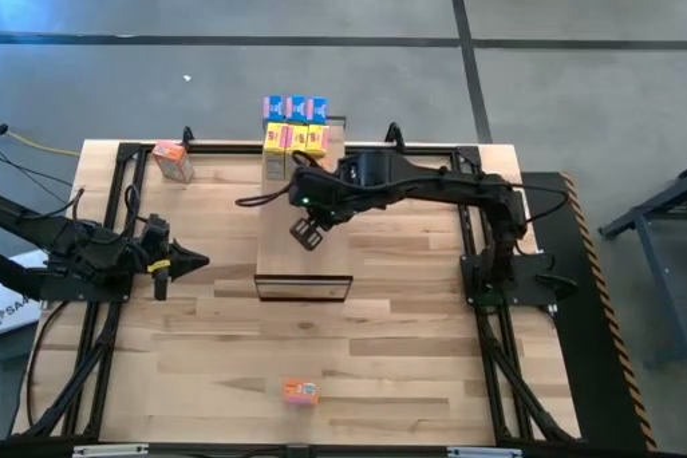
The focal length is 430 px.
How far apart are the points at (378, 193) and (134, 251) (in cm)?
44.2
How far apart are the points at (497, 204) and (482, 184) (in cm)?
3.7
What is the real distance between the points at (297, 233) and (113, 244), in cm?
30.7
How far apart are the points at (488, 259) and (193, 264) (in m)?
0.614
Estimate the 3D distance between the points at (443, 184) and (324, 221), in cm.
23.2
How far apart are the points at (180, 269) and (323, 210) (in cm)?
29.3
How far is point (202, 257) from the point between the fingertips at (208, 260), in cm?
1.3
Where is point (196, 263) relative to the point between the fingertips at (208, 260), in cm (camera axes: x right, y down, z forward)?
-2.0, 0.3, -1.7
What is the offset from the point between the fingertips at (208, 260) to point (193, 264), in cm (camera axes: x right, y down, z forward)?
-2.5, 0.6, -1.8
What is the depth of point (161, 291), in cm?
72.8
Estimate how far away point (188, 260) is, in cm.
80.0
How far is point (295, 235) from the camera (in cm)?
75.3
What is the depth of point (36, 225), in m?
0.757
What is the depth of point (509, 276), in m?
0.897
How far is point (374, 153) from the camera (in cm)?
62.4
